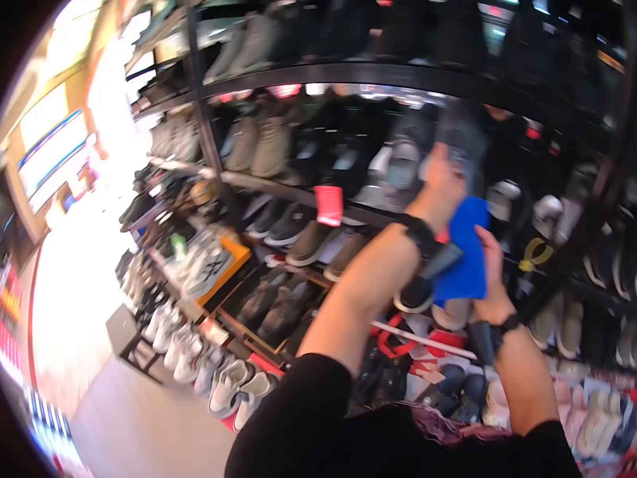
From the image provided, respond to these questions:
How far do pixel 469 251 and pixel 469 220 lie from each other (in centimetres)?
5.1

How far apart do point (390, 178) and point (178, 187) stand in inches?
44.22

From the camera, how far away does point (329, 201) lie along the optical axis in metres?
0.54

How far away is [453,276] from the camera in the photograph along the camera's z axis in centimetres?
33.1

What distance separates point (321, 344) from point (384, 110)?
2.013 feet

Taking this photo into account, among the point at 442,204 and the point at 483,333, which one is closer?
the point at 483,333

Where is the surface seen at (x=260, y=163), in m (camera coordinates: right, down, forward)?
(-0.175, -0.218, 0.678)

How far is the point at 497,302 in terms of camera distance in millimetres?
288

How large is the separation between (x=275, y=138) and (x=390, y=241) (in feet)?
1.60

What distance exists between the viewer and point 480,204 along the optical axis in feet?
1.13

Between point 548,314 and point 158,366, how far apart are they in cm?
200.2

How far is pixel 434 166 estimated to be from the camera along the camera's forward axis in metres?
0.36

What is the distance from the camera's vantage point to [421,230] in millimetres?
316

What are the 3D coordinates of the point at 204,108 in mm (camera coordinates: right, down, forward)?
(-386, -419, 657)

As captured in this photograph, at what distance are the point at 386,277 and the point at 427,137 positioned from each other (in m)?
0.35

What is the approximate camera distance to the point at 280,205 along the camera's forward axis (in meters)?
0.88

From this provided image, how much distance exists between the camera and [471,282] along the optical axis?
31.2 centimetres

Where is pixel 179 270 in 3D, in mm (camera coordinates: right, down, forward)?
(-601, 129, 926)

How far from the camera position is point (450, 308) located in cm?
55.1
